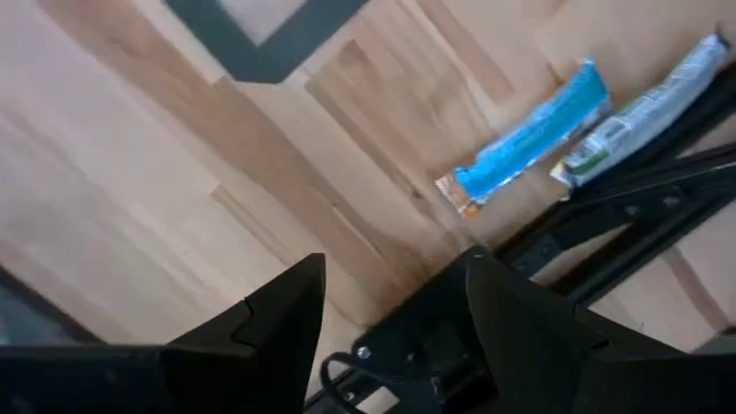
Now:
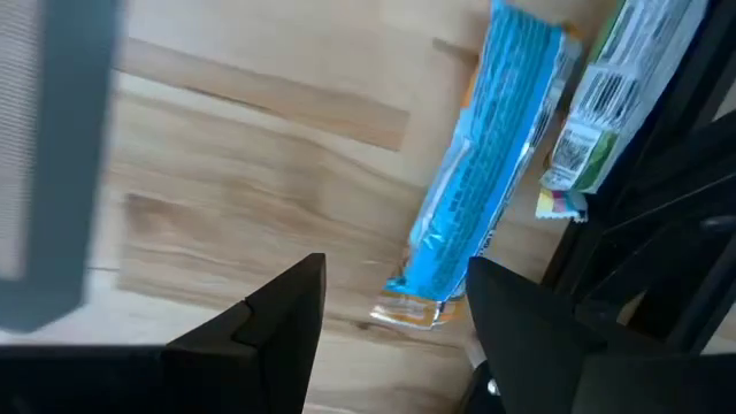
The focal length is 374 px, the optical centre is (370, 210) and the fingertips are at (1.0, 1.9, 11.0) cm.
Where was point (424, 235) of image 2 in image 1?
[492, 152]
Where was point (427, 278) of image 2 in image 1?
[480, 176]
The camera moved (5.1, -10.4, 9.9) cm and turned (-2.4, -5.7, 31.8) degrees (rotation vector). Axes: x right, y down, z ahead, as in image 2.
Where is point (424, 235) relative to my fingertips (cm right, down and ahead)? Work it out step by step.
Match in image 1: (492, 152)
Lens distortion: small
With the camera's turn undone = (492, 152) rotated by (2.4, 5.7, -31.8) degrees = (478, 66)
Parallax in y = 66 - 235 = -169 px
Pixels from centre = 66 - 210 = -144 px
Depth = (focal length * move down - pixels from centre * move ahead) / parallax = (374 * (-10.4) - (-144) * 9.9) / (-169) = (-3889.6 - (-1425.6)) / (-169) = -2464 / (-169) = 14.6 cm
Right of the camera = (x - centre x) * depth / focal length = (424 - 370) * 14.6 / 374 = 2.1 cm
Down from the camera = (y - centre y) * depth / focal length = (235 - 210) * 14.6 / 374 = 1.0 cm
From the fingertips = (right, down, depth) - fingertips = (2.1, 1.0, 14.6) - (1.0, 1.9, 11.0) = (1.1, -0.9, 3.6) cm
Between the fingers? no
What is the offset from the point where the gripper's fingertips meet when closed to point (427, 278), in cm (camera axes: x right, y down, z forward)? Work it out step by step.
Match in image 1: (480, 176)
Lens distortion: small
With the camera's turn undone = (480, 176) rotated by (2.4, 5.7, -31.8) degrees = (480, 94)
Parallax in y = 94 - 278 = -184 px
Pixels from centre = 94 - 210 = -116 px
Depth = (focal length * move down - pixels from centre * move ahead) / parallax = (374 * (-10.4) - (-116) * 9.9) / (-184) = (-3889.6 - (-1148.4)) / (-184) = -2741.2 / (-184) = 14.9 cm
Right of the camera = (x - centre x) * depth / focal length = (427 - 370) * 14.9 / 374 = 2.3 cm
Down from the camera = (y - centre y) * depth / focal length = (278 - 210) * 14.9 / 374 = 2.7 cm
From the fingertips = (right, down, depth) - fingertips = (2.3, 2.7, 14.9) - (1.0, 1.9, 11.0) = (1.3, 0.8, 3.9) cm
Between the fingers? no
